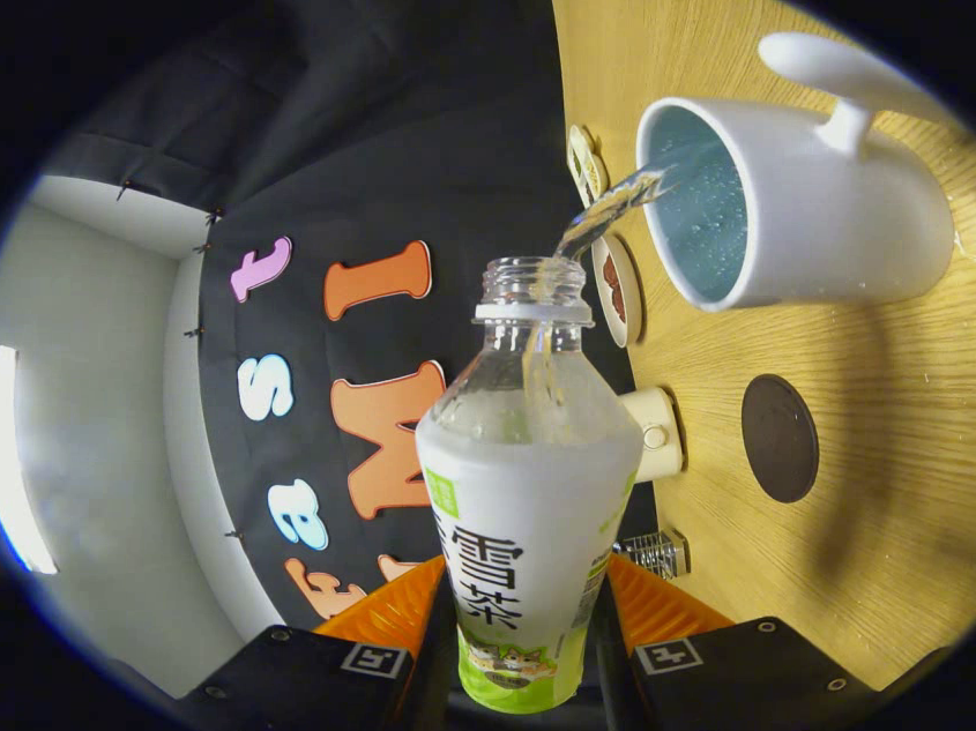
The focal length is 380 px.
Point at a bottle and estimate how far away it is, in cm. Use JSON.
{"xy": [527, 432], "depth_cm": 7.9}
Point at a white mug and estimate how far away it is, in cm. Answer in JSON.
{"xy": [809, 218], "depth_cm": 5.1}
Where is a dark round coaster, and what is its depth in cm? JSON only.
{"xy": [777, 426], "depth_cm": 19.9}
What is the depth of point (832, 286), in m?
0.066
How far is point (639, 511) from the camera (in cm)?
70.6
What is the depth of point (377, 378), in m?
0.788
